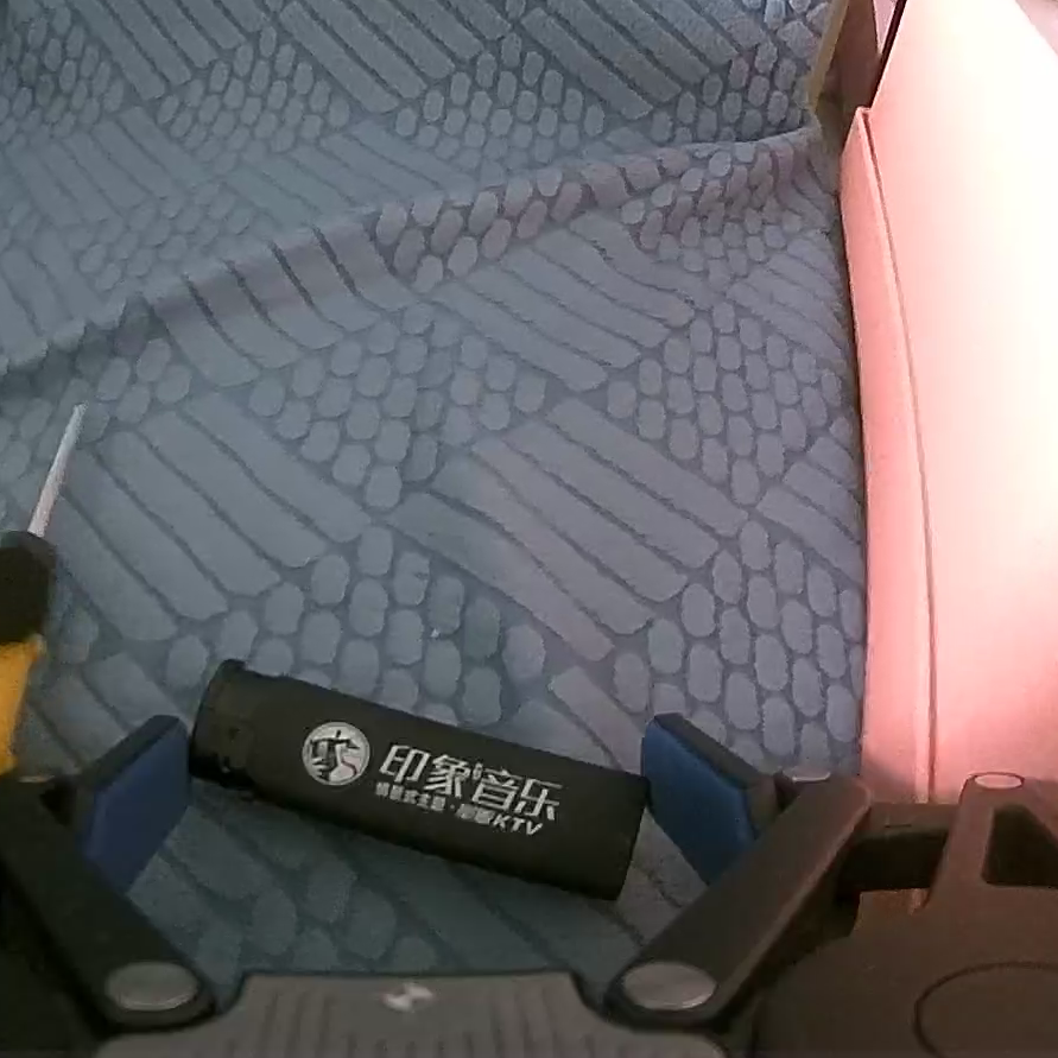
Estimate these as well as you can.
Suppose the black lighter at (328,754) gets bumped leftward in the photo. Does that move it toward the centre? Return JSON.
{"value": "no"}
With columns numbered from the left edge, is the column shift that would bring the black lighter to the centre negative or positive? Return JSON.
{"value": "positive"}
